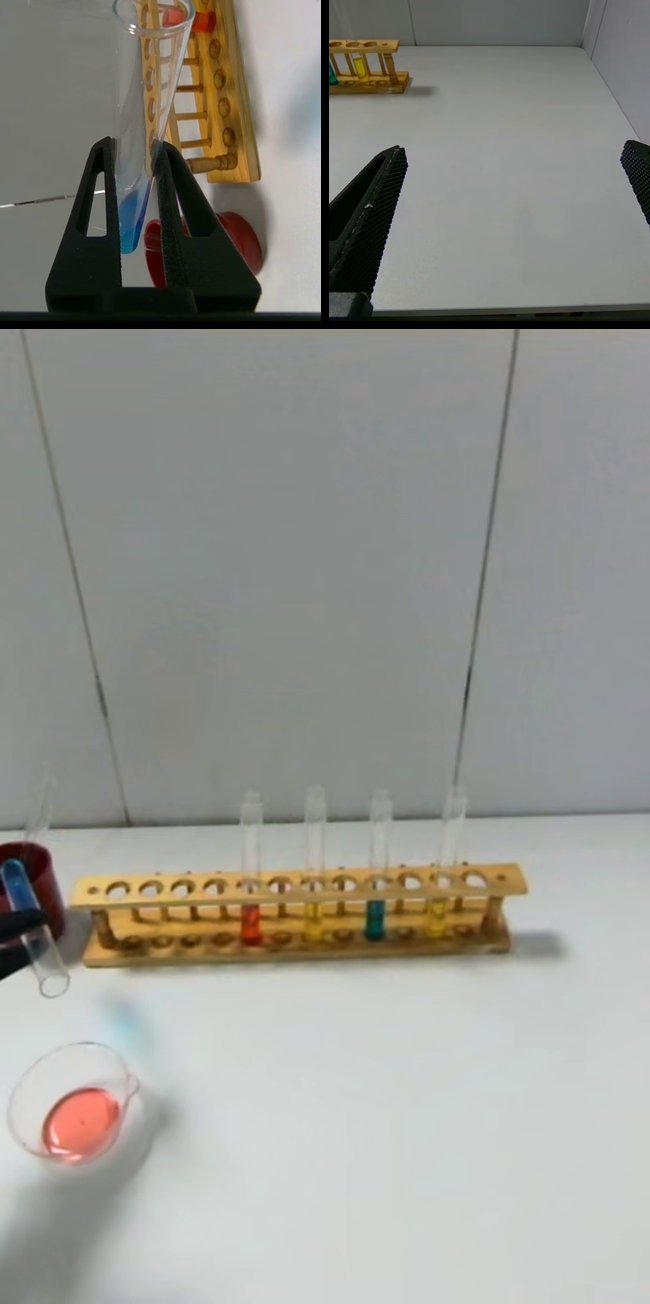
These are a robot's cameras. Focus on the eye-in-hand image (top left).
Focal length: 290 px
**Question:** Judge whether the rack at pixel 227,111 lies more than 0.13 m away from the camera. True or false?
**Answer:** True.

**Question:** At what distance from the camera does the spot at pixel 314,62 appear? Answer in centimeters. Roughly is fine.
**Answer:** 23 cm.

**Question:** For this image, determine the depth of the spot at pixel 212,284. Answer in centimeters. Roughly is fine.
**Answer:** 7 cm.

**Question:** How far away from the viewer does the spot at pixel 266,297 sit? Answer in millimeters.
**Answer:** 301 mm.

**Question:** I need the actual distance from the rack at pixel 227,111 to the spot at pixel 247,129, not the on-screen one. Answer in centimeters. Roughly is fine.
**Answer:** 3 cm.

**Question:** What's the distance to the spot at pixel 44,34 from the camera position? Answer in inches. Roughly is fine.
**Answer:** 17 in.

